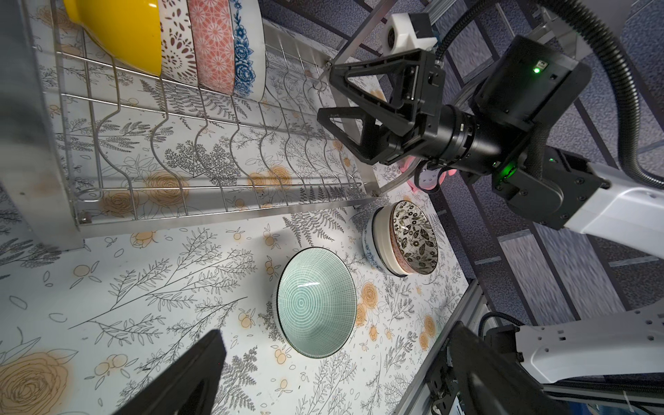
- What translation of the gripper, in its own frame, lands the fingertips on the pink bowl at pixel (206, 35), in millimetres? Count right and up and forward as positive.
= [-127, 125, 213]
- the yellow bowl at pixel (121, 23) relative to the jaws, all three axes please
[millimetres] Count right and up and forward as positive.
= [-179, 128, 176]
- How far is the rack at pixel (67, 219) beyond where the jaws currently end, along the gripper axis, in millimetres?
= 70
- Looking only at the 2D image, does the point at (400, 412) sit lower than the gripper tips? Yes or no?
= yes
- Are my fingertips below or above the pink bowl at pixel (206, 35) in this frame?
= below
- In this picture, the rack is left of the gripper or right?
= left
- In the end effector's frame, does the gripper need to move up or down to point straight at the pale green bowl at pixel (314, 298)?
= down
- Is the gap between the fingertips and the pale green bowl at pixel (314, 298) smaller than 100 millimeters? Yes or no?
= no
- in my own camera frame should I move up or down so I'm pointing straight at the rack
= up
